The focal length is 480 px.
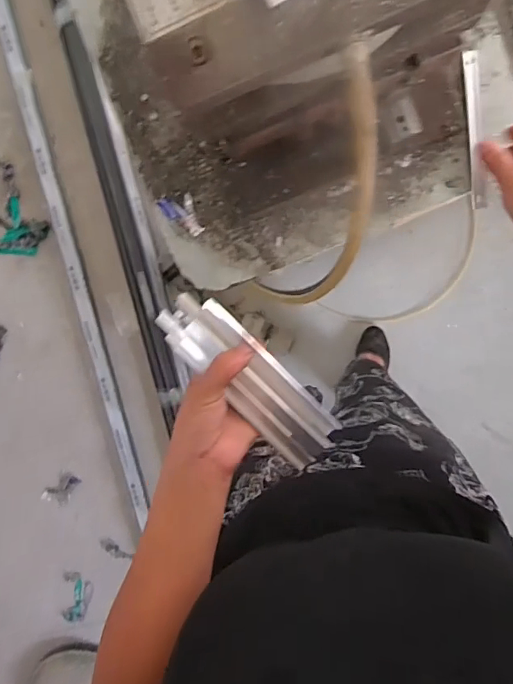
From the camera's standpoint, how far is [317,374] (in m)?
1.415

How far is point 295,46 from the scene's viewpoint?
11.18 inches

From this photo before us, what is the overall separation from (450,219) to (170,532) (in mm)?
1200

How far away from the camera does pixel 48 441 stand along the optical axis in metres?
1.715

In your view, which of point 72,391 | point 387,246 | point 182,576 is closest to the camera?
point 182,576

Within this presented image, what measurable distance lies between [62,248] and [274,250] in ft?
3.461

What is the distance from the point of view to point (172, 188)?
57.0cm

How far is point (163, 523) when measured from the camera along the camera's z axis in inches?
16.08

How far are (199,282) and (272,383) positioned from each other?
0.687ft

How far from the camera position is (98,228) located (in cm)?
141.7

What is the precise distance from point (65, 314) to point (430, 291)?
1.163 metres

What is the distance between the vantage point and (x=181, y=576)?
1.309 ft

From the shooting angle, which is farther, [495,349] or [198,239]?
[495,349]

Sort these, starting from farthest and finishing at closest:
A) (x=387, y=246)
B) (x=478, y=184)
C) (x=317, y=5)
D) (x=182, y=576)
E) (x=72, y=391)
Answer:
(x=72, y=391), (x=387, y=246), (x=478, y=184), (x=182, y=576), (x=317, y=5)

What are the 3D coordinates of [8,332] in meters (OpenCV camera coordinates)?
(-0.796, -0.030, 1.557)

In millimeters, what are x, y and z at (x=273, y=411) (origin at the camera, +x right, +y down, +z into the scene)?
(15, 62, 434)

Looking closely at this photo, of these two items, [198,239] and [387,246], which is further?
[387,246]

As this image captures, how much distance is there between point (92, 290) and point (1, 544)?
102.7 centimetres

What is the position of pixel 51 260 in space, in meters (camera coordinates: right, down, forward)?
(-0.647, -0.257, 1.530)

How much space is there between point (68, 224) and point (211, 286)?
3.385ft

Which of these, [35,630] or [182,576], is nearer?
[182,576]

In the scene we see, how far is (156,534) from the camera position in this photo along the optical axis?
1.345 feet

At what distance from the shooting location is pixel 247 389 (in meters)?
0.433
